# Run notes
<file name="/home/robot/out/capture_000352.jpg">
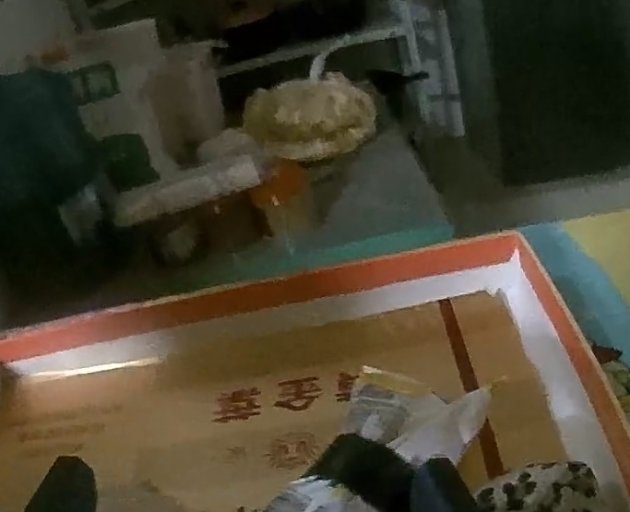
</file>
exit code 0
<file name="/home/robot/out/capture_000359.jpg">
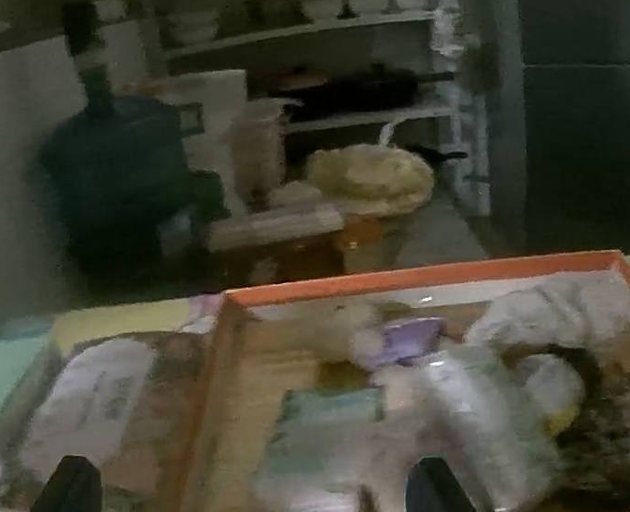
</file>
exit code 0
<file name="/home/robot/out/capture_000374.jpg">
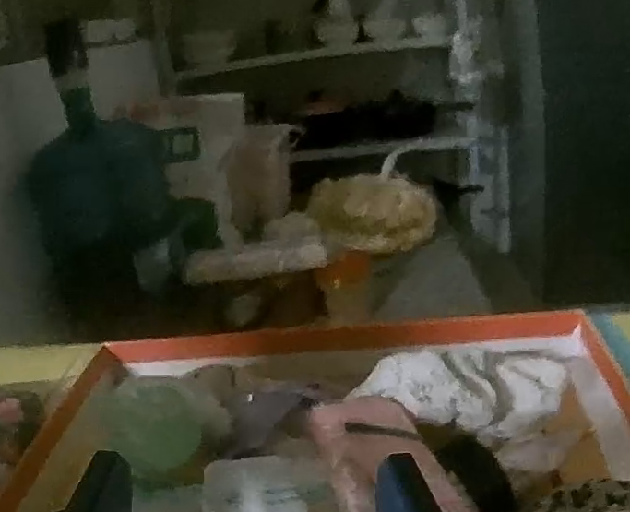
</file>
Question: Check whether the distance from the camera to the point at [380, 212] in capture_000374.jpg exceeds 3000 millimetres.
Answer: No

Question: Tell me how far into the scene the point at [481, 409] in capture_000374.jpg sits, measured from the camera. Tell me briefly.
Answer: Maybe 203 millimetres.

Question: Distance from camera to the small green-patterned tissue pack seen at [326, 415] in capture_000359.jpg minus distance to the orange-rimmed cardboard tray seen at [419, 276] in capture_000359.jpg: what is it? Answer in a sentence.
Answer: I'd say -123 millimetres.

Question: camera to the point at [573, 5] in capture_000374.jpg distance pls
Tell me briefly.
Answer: 1492 millimetres, roughly.

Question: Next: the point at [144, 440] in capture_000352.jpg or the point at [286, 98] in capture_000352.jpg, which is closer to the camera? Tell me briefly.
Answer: The point at [144, 440] in capture_000352.jpg.

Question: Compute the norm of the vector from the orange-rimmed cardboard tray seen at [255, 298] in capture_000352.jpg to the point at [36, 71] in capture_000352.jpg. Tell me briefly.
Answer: Close to 792 millimetres.

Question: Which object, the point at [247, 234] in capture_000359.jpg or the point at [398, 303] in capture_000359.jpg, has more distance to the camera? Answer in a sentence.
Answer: The point at [247, 234] in capture_000359.jpg is more distant.

